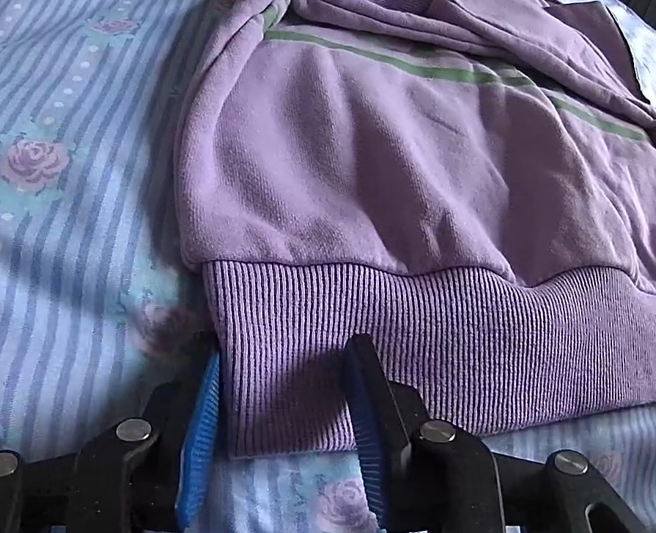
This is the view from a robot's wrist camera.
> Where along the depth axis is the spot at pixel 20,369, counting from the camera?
about 8.8 cm
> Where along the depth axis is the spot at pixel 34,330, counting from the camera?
about 9.3 cm
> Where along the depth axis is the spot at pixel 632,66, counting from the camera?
about 29.3 cm
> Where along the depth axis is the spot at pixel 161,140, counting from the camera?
about 13.5 cm
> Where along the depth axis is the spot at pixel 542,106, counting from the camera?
about 20.1 cm
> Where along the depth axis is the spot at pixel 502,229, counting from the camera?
about 16.7 cm
